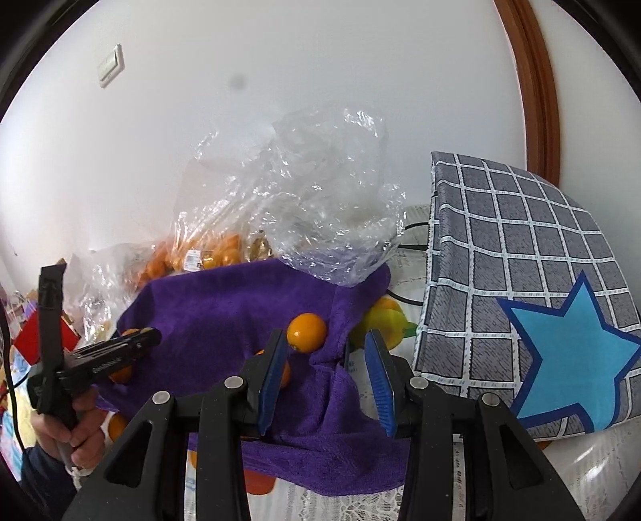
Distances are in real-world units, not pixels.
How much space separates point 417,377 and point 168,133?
1.765 feet

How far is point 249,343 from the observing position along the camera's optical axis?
0.228 metres

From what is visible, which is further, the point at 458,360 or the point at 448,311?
the point at 448,311

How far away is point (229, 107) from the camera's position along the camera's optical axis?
33.4 centimetres

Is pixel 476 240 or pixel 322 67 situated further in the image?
pixel 322 67

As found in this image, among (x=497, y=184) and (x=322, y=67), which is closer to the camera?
(x=497, y=184)

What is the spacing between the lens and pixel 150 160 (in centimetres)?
38.7

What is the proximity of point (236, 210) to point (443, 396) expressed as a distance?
391 millimetres

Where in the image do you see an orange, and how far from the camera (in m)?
(307, 333), 0.196 m

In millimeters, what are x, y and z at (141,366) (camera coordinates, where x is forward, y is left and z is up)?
(231, 232, -118)

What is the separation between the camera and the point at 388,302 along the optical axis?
24.2cm

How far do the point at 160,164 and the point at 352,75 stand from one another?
40.8 cm

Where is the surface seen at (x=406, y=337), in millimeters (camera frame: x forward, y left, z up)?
(203, -71, -56)

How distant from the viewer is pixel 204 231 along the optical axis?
396mm

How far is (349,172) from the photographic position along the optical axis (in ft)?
0.746

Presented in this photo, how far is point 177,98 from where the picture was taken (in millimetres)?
313

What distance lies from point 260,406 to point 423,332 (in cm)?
14.8

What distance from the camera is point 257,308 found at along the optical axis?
27.1 cm
